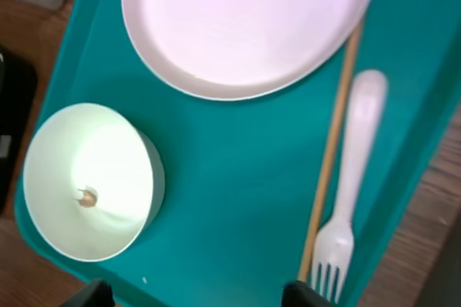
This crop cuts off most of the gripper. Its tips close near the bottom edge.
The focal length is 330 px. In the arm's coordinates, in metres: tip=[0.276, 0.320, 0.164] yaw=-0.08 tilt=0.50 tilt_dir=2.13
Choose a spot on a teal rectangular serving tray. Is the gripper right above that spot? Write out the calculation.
Teal rectangular serving tray: at (241, 219)
Where the gripper would land: (264, 216)
Offset right in the picture ≈ -0.018 m
Offset up in the picture ≈ -0.003 m
Picture right, in the arm's axes = (cos(yaw), sin(yaw)) = (cos(-0.08), sin(-0.08)) = (0.997, -0.080)
Picture up, in the arm's axes = (-sin(yaw), cos(yaw)) = (0.080, 0.997)
Move = offset right × picture right + offset up × picture up = -0.018 × (0.997, -0.080) + (-0.003) × (0.080, 0.997) = (-0.018, -0.002) m
Target = tip + move = (0.276, 0.320) + (-0.018, -0.002) = (0.258, 0.318) m
Distance to move = √((-0.018)² + (-0.002)²) = 0.018 m
Lined up (within 0.02 m)? 0.018 < 0.02, so yes
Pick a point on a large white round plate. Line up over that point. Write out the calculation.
Large white round plate: at (241, 36)
Where the gripper would land: (264, 216)
Offset right in the picture ≈ -0.018 m
Offset up in the picture ≈ 0.137 m
Picture right, in the arm's axes = (cos(yaw), sin(yaw)) = (cos(-0.08), sin(-0.08)) = (0.997, -0.080)
Picture up, in the arm's axes = (-sin(yaw), cos(yaw)) = (0.080, 0.997)
Move = offset right × picture right + offset up × picture up = -0.018 × (0.997, -0.080) + 0.137 × (0.080, 0.997) = (-0.007, 0.138) m
Target = tip + move = (0.276, 0.320) + (-0.007, 0.138) = (0.269, 0.458) m
Distance to move = √((-0.007)² + 0.138²) = 0.138 m
Lined up already (within 0.02 m)? 0.138 ≥ 0.02, so no
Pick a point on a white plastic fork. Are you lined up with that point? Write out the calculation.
White plastic fork: at (349, 188)
Where the gripper would land: (264, 216)
Offset right in the picture ≈ 0.057 m
Offset up in the picture ≈ 0.023 m
Picture right, in the arm's axes = (cos(yaw), sin(yaw)) = (cos(-0.08), sin(-0.08)) = (0.997, -0.080)
Picture up, in the arm's axes = (-sin(yaw), cos(yaw)) = (0.080, 0.997)
Move = offset right × picture right + offset up × picture up = 0.057 × (0.997, -0.080) + 0.023 × (0.080, 0.997) = (0.059, 0.018) m
Target = tip + move = (0.276, 0.320) + (0.059, 0.018) = (0.335, 0.338) m
Distance to move = √(0.059² + 0.018²) = 0.062 m
Lined up (within 0.02 m)? 0.062 ≥ 0.02, so no
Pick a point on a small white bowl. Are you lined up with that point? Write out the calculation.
Small white bowl: at (93, 183)
Where the gripper would land: (264, 216)
Offset right in the picture ≈ -0.152 m
Offset up in the picture ≈ 0.022 m
Picture right, in the arm's axes = (cos(yaw), sin(yaw)) = (cos(-0.08), sin(-0.08)) = (0.997, -0.080)
Picture up, in the arm's axes = (-sin(yaw), cos(yaw)) = (0.080, 0.997)
Move = offset right × picture right + offset up × picture up = -0.152 × (0.997, -0.080) + 0.022 × (0.080, 0.997) = (-0.150, 0.034) m
Target = tip + move = (0.276, 0.320) + (-0.150, 0.034) = (0.126, 0.354) m
Distance to move = √((-0.150)² + 0.034²) = 0.154 m
Lined up (within 0.02 m)? 0.154 ≥ 0.02, so no
